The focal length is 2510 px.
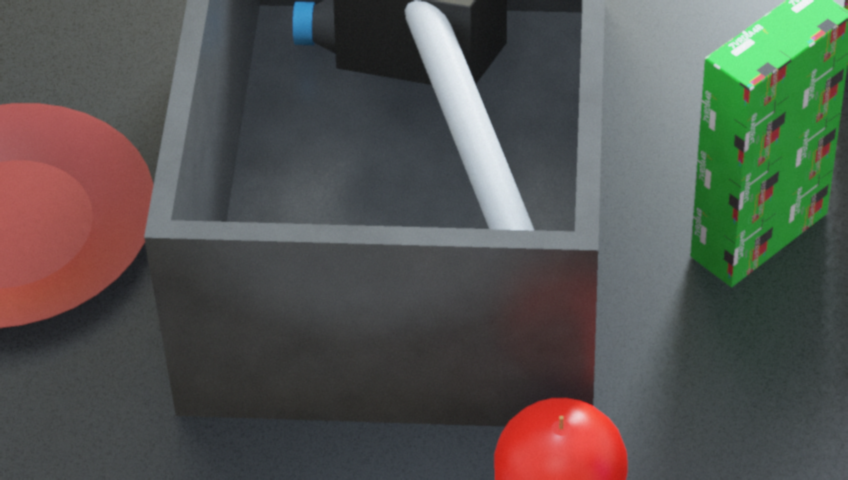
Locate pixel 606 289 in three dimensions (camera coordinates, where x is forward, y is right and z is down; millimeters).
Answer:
(1625, 118, 32)

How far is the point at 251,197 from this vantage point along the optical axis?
1683mm

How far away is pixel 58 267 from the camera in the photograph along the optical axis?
1.65 metres

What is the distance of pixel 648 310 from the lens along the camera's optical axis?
63.49 inches

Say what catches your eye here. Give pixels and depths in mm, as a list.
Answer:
- box (768, 135): 1535 mm

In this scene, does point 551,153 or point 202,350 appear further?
point 551,153

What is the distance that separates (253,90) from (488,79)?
16.4 centimetres

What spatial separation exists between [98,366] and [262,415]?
0.12 metres

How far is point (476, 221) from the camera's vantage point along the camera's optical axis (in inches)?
65.47

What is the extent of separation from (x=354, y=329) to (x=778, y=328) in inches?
11.33

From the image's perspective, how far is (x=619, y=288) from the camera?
162.5 cm

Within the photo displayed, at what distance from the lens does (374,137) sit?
1.72 m

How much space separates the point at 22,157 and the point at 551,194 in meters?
0.36

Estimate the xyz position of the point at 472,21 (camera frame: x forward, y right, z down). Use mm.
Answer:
(1619, 31, -141)

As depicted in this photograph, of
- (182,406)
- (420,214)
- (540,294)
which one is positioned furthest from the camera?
(420,214)

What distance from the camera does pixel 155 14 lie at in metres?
1.81

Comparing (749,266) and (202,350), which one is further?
(749,266)

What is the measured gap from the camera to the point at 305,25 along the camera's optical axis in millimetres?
1741
